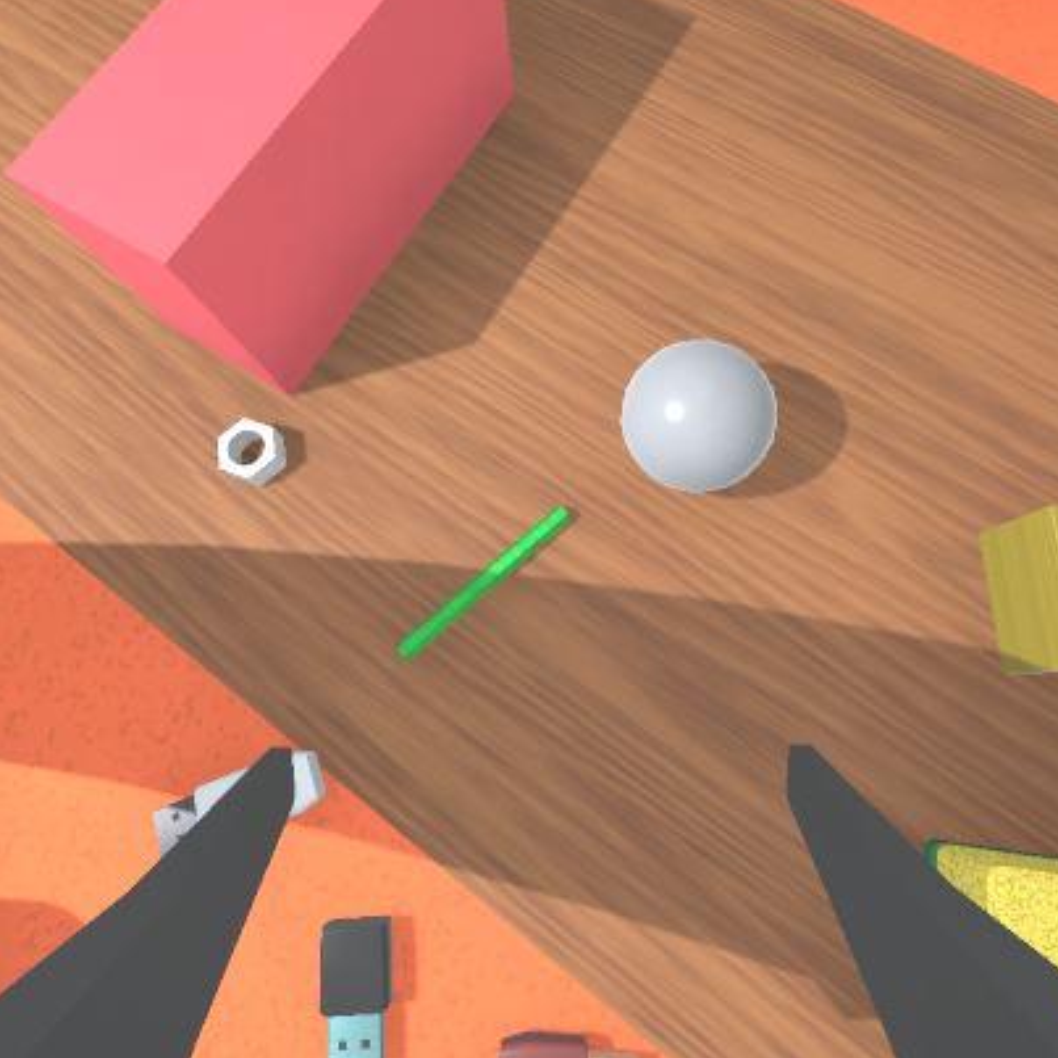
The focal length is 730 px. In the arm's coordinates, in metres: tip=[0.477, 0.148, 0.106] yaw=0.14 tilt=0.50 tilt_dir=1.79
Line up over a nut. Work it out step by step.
Nut: at (237, 444)
Where the gripper would land: (551, 743)
Offset right in the picture ≈ -0.091 m
Offset up in the picture ≈ 0.081 m
Picture right, in the arm's axes = (cos(yaw), sin(yaw)) = (cos(0.14), sin(0.14)) = (0.990, 0.140)
Picture up, in the arm's axes = (-sin(yaw), cos(yaw)) = (-0.140, 0.990)
Move = offset right × picture right + offset up × picture up = -0.091 × (0.990, 0.140) + 0.081 × (-0.140, 0.990) = (-0.101, 0.067) m
Target = tip + move = (0.477, 0.148) + (-0.101, 0.067) = (0.376, 0.215) m
Length of the move = √((-0.101)² + 0.067²) = 0.121 m
Lined up already (within 0.02 m)? 0.121 ≥ 0.02, so no
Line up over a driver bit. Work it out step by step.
Driver bit: at (484, 584)
Where the gripper would land: (551, 743)
Offset right in the picture ≈ -0.017 m
Offset up in the picture ≈ 0.041 m
Picture right, in the arm's axes = (cos(yaw), sin(yaw)) = (cos(0.14), sin(0.14)) = (0.990, 0.140)
Picture up, in the arm's axes = (-sin(yaw), cos(yaw)) = (-0.140, 0.990)
Move = offset right × picture right + offset up × picture up = -0.017 × (0.990, 0.140) + 0.041 × (-0.140, 0.990) = (-0.023, 0.038) m
Target = tip + move = (0.477, 0.148) + (-0.023, 0.038) = (0.454, 0.186) m
Length of the move = √((-0.023)² + 0.038²) = 0.044 m
Lined up already (within 0.02 m)? 0.044 ≥ 0.02, so no
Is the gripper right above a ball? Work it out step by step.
Ball: at (699, 416)
Where the gripper would land: (551, 743)
Offset right in the picture ≈ 0.037 m
Offset up in the picture ≈ 0.075 m
Picture right, in the arm's axes = (cos(yaw), sin(yaw)) = (cos(0.14), sin(0.14)) = (0.990, 0.140)
Picture up, in the arm's axes = (-sin(yaw), cos(yaw)) = (-0.140, 0.990)
Move = offset right × picture right + offset up × picture up = 0.037 × (0.990, 0.140) + 0.075 × (-0.140, 0.990) = (0.026, 0.079) m
Target = tip + move = (0.477, 0.148) + (0.026, 0.079) = (0.503, 0.227) m
Length of the move = √(0.026² + 0.079²) = 0.083 m
Lined up (within 0.02 m)? 0.083 ≥ 0.02, so no
